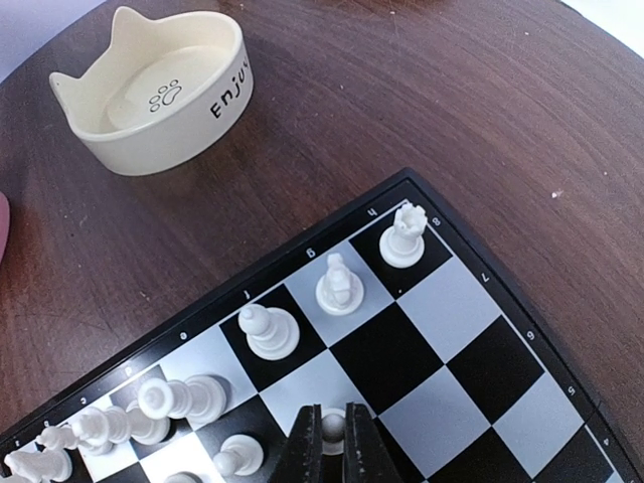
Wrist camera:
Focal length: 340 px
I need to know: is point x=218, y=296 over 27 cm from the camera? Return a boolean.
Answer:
false
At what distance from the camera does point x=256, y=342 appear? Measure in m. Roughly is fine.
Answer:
0.12 m
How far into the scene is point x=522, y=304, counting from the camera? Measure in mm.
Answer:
124 mm
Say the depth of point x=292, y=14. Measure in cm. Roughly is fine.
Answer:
25 cm
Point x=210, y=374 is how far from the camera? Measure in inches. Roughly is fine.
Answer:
5 in
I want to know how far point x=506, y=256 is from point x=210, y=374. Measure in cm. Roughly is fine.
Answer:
14 cm
